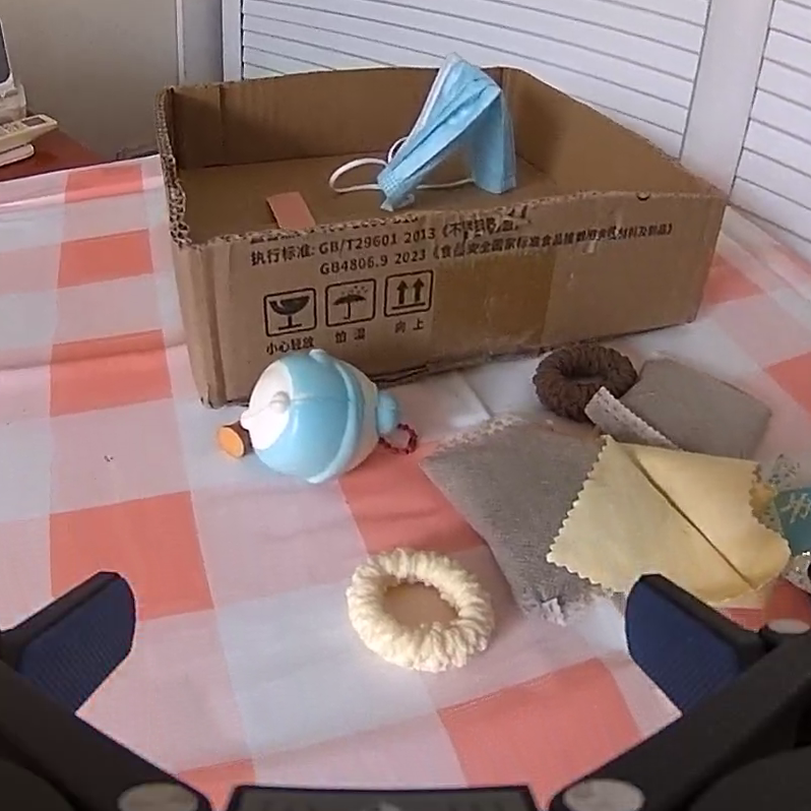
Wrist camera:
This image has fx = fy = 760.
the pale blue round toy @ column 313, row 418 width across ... 4.7 cm
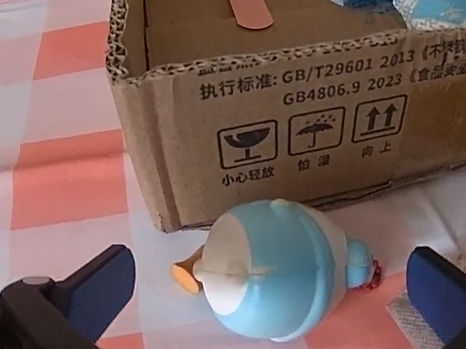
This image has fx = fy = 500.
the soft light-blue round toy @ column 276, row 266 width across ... 4.6 cm
